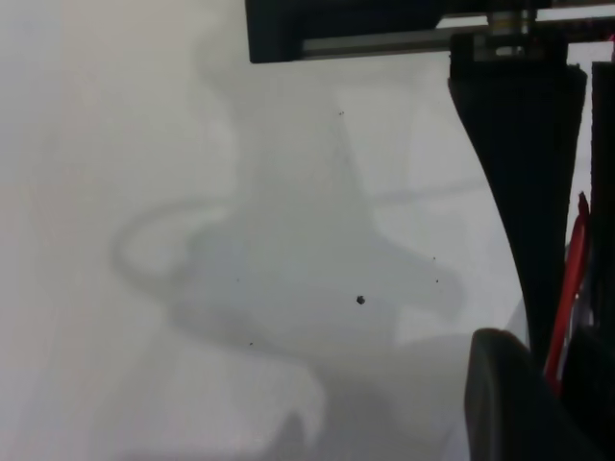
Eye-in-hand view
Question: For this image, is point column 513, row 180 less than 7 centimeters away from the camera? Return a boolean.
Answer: False

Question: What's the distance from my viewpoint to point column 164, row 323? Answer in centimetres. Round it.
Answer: 27 centimeters or so.

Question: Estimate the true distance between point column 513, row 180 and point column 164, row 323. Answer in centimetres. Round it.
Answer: About 18 centimeters, straight-line.

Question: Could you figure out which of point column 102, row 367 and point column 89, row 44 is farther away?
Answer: Probably point column 89, row 44.

